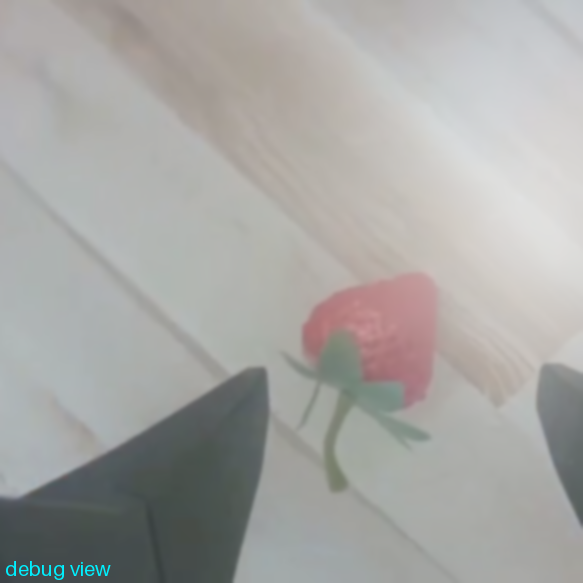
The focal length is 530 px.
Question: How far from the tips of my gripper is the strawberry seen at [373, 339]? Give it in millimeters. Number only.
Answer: 12

